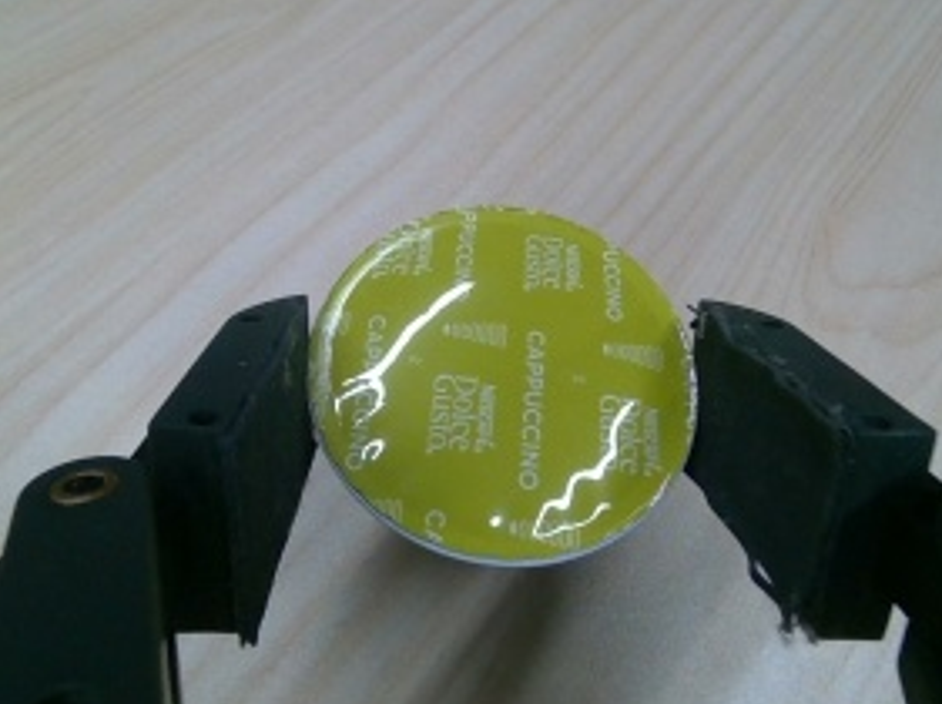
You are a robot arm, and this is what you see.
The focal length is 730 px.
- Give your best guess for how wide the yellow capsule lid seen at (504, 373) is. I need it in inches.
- roughly 1.8 in
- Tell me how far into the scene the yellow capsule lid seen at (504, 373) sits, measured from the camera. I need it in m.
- roughly 0.084 m
